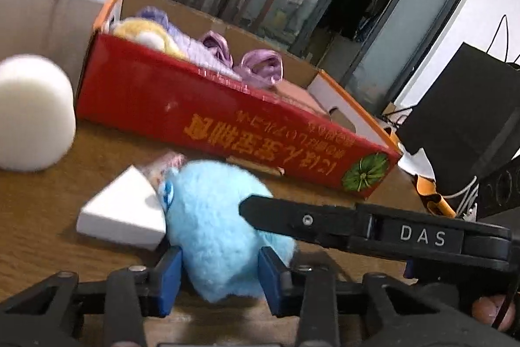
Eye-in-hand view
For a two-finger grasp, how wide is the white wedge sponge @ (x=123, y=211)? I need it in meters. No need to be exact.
0.04 m
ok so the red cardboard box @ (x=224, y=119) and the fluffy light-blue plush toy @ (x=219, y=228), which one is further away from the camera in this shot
the red cardboard box
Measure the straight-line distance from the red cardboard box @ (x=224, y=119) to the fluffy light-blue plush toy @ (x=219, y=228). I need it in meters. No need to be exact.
0.11 m
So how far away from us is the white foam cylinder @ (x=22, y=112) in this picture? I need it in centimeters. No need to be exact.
14 cm
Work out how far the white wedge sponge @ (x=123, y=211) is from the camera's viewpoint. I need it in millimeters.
152 mm
